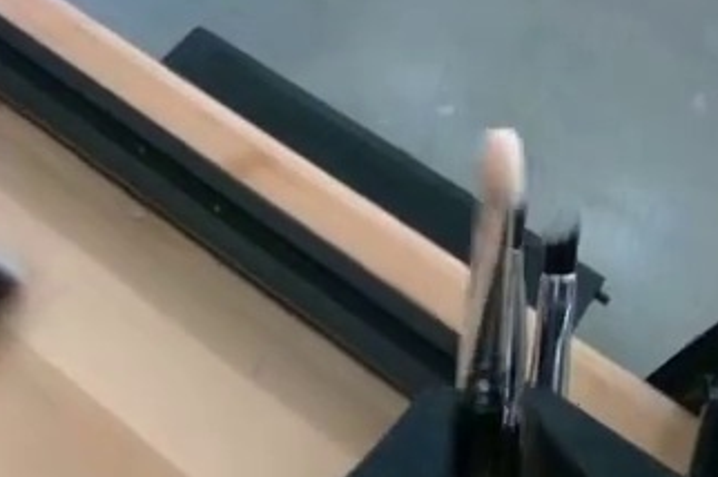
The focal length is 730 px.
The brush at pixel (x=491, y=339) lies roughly 1.4 centimeters from the fingertips.
